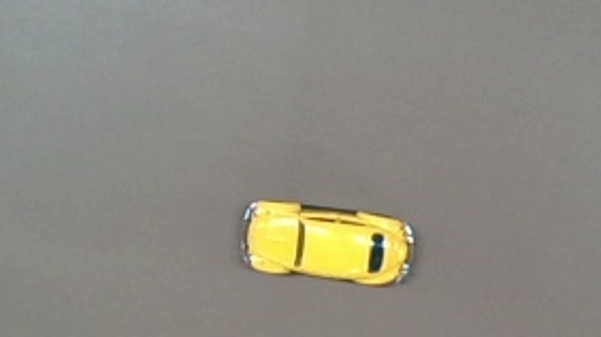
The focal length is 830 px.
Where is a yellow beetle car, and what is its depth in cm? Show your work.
Position in the image: (331, 244)
Opposite edges: (243, 233), (413, 253)
Size in the image = √((413 - 243)² + (253 - 233)²) = 171 px
Real size ≈ 11.2 cm
Distance from the camera = focal length × real size / size in the image = 830 × 11.2 / 171 = 54.4 cm
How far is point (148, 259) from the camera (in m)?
0.574
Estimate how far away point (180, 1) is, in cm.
54.3
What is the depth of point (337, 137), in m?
0.552
